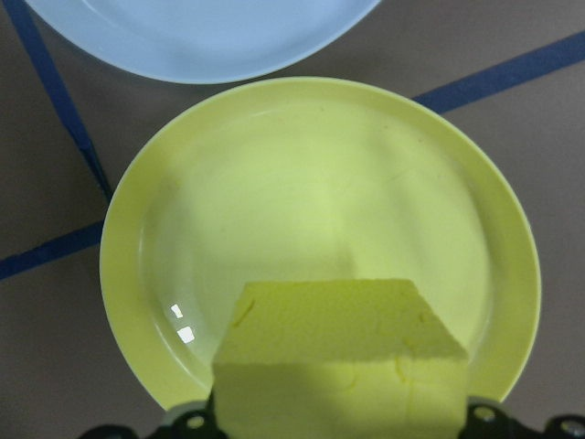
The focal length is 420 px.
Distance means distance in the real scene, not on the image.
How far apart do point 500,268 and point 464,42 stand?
3.93 inches

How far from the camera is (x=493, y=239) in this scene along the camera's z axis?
0.19 m

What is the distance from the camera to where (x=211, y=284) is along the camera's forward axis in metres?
0.22

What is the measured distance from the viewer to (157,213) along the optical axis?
8.24 inches

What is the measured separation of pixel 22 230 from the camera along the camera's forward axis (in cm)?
22.8

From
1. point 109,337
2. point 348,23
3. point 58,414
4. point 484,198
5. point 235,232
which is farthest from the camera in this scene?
point 58,414

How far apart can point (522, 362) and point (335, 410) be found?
0.12 metres

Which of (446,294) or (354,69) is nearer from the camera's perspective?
(354,69)

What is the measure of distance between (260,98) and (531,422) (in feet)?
0.69

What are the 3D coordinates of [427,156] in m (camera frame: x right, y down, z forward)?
(0.058, -0.027, 0.186)

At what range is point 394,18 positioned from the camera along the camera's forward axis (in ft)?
0.57

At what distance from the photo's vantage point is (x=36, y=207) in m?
0.22

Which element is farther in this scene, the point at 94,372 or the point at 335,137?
the point at 94,372

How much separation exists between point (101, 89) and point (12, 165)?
0.223 ft

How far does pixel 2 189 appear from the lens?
22.3 cm

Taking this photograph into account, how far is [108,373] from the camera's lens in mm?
247

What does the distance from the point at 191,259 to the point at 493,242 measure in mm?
146

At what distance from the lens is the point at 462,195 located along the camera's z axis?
188 mm

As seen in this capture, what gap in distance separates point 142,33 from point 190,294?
0.13 meters

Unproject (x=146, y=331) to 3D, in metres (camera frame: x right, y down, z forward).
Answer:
(-0.077, 0.058, 0.219)

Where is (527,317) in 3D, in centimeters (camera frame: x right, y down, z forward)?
(10.4, 4.4, 18.9)

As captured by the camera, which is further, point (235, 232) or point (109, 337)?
point (109, 337)

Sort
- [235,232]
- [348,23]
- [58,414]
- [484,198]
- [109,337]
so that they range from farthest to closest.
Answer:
[58,414] → [109,337] → [235,232] → [484,198] → [348,23]
